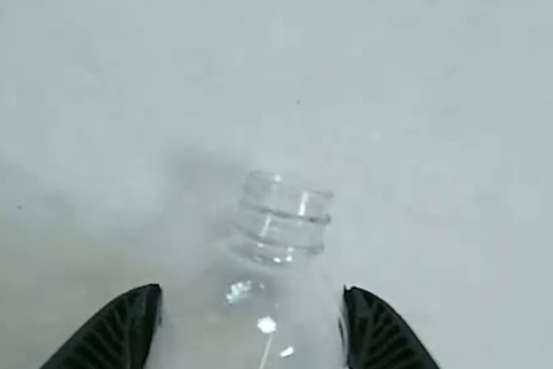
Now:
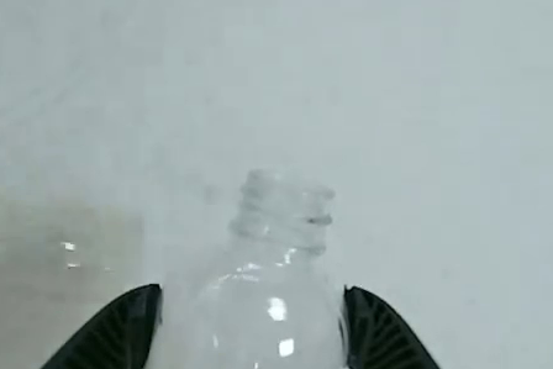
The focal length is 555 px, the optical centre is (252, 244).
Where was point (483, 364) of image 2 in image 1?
[202, 91]
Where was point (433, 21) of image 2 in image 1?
out of view
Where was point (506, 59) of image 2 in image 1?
out of view
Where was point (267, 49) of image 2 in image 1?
out of view
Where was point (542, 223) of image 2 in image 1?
out of view
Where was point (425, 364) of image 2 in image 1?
on the gripper
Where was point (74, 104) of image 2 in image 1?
out of view
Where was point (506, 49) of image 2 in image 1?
out of view
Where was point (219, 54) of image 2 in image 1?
out of view
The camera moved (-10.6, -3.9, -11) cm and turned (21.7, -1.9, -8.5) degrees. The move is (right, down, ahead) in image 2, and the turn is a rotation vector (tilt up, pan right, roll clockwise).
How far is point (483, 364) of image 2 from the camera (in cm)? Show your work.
In image 1: (202, 91)
Lens distortion: small
Without the rotation = (202, 91) rotated by (-21.7, 1.9, 8.5) degrees = (229, 300)
Parallax in x = 229 - 483 = -254 px
Pixels from centre = 229 - 252 = -23 px
Depth = (focal length · move right - pixels from centre · move ahead) / parallax = (555 · (-10.6) - (-23) · (-11)) / (-254) = (-5883 - 253) / (-254) = -6136 / (-254) = 24.2 cm
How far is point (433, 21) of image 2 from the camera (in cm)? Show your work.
In image 1: out of view, so can't triangulate
Depth by eye ≈ 26.9 cm
